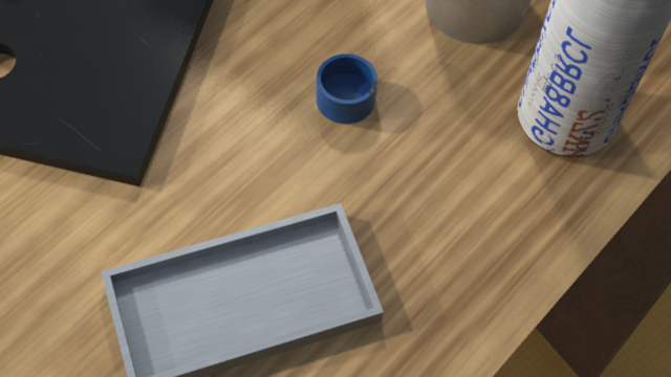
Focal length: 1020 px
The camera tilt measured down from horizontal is 60°.
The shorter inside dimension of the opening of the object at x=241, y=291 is 0.05 meters.
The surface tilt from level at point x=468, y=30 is 85°.
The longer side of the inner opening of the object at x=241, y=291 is 0.11 meters.
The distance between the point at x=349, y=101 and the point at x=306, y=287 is 0.10 meters.
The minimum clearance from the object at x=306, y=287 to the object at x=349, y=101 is 0.05 meters.
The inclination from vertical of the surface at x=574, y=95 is 0°.
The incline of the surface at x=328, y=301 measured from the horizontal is 0°.
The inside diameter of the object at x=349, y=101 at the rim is 0.03 meters.
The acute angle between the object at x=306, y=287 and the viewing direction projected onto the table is 68°.
